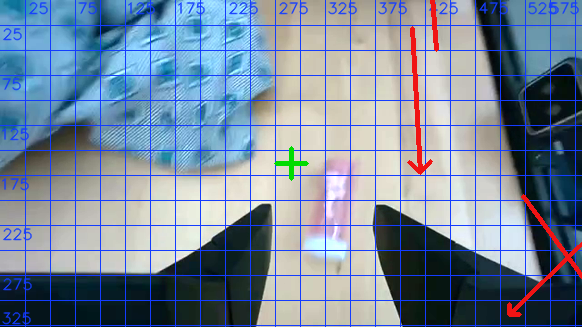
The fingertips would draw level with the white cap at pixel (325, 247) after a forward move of 0.058 meters.
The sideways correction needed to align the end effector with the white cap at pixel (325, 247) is 0.009 meters right.
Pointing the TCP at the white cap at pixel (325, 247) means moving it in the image down.
